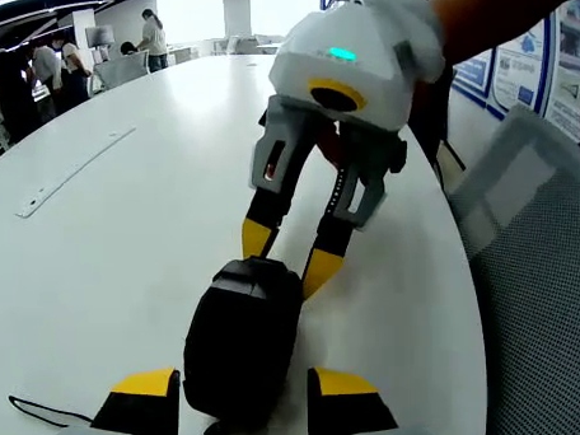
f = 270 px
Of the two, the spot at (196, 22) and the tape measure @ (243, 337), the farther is the spot at (196, 22).
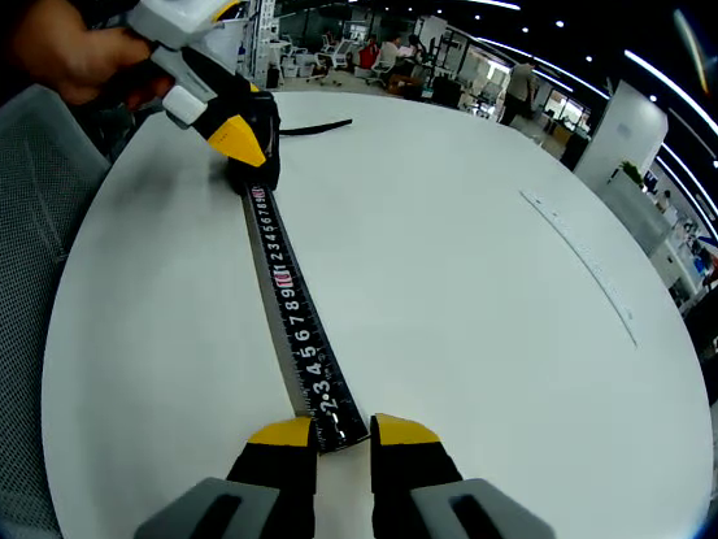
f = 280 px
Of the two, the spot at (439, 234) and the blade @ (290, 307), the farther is the spot at (439, 234).
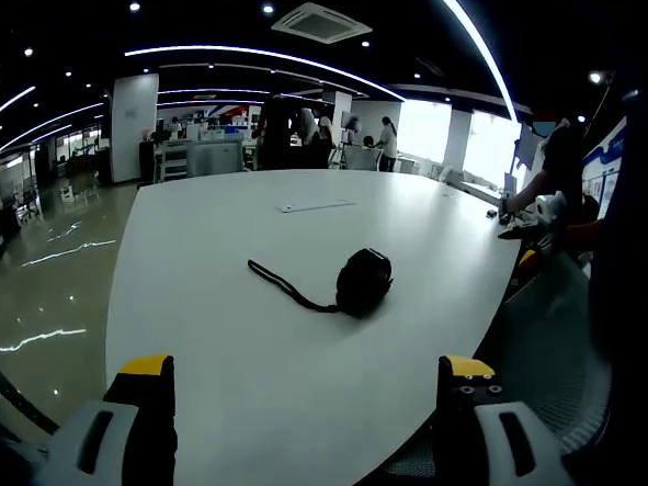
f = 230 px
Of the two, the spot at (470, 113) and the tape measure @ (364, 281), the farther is the spot at (470, 113).
